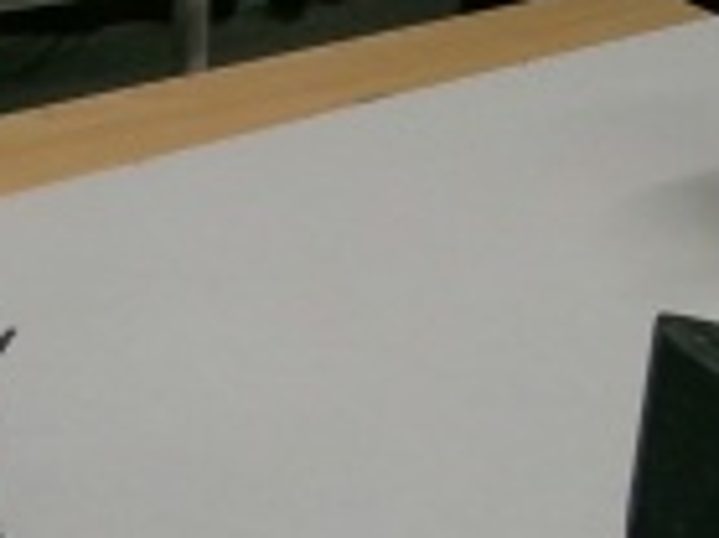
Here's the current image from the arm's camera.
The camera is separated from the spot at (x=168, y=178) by 0.421 meters.
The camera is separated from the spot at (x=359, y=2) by 2.159 meters.
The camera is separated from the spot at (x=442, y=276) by 0.384 meters.
